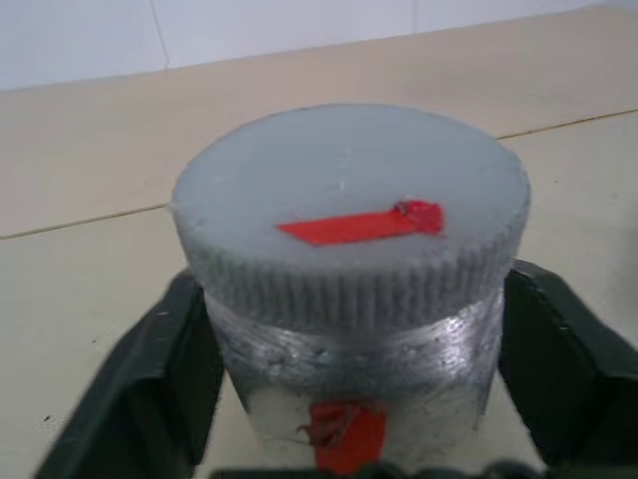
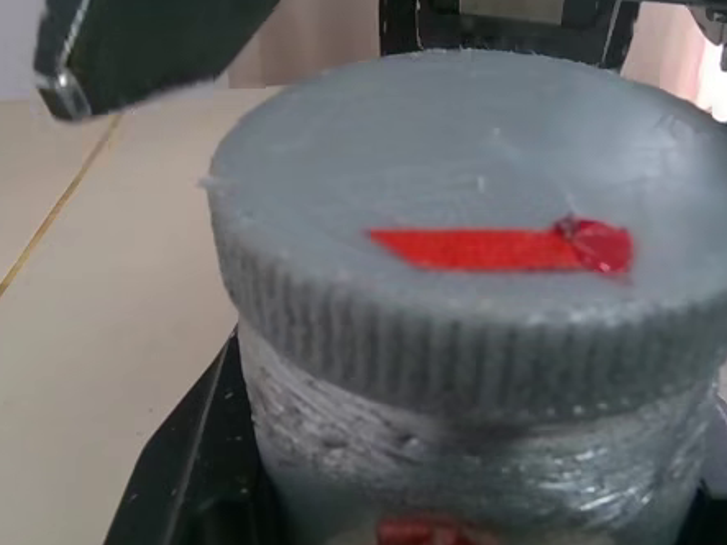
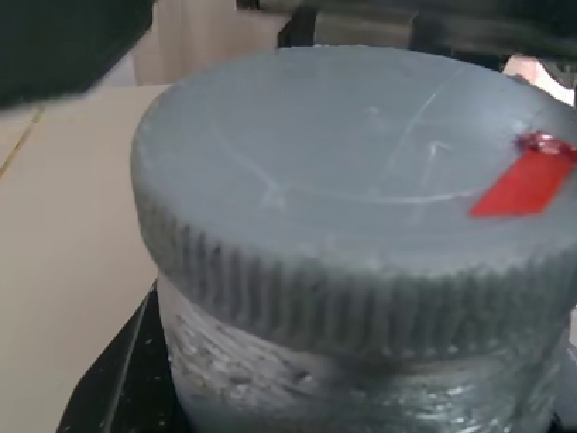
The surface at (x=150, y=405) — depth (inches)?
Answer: Its depth is about 2.4 inches.
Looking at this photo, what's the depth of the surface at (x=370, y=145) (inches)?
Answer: Depth: 2.2 inches.
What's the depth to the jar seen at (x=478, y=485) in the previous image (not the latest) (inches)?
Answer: It's roughly 2.1 inches from the lens.
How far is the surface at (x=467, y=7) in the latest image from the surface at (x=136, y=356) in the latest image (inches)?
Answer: 2.8 inches or so.
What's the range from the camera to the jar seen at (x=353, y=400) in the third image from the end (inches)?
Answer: That's 2.3 inches.
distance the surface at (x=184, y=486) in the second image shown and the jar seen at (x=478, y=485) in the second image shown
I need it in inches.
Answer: Just about 1.1 inches.
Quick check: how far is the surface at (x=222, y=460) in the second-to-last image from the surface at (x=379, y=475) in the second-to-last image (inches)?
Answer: Around 0.7 inches.
